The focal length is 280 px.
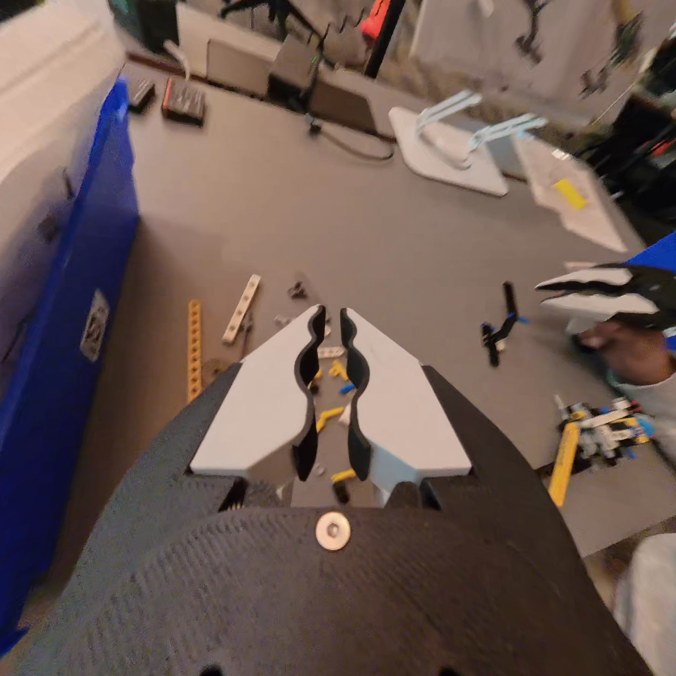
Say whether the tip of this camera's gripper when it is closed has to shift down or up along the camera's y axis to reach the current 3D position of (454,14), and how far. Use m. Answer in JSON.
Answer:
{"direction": "up", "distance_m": 0.305}

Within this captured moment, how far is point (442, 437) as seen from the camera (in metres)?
0.072

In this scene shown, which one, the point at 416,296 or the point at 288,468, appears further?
the point at 416,296

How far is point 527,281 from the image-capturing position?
43.9cm

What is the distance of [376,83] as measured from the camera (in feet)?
1.737

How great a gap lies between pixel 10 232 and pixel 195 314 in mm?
133

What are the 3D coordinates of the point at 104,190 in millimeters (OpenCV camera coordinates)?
(-134, -85, 163)

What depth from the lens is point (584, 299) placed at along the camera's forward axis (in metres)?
0.310

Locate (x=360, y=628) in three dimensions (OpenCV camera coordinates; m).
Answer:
(0.003, 0.041, 0.040)

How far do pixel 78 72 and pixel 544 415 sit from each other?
46.4cm

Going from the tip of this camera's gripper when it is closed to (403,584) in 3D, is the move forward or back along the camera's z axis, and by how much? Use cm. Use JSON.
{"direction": "back", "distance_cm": 10.9}

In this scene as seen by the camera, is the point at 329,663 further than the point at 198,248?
No

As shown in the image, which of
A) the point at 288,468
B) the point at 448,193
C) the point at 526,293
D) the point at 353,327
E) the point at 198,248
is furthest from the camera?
the point at 448,193

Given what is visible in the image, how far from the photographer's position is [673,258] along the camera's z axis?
0.479 meters

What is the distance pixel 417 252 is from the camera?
1.222 ft

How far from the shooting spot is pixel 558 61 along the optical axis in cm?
31.3

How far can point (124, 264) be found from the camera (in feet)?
0.746

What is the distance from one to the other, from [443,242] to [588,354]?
0.882 ft

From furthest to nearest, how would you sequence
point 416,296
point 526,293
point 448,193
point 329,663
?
point 448,193 → point 526,293 → point 416,296 → point 329,663

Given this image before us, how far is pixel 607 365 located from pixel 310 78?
605 mm

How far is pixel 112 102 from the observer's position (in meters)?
0.181

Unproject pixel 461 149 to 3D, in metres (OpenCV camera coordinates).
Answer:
(0.224, -0.344, 0.516)

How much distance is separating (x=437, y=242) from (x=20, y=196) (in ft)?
1.307

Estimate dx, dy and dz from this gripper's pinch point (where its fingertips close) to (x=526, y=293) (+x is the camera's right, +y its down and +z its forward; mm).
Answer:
(280, -52, 269)

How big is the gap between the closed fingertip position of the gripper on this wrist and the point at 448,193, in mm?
419

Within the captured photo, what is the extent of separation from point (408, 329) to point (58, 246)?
10.96 inches

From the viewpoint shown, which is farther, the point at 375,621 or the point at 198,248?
the point at 198,248
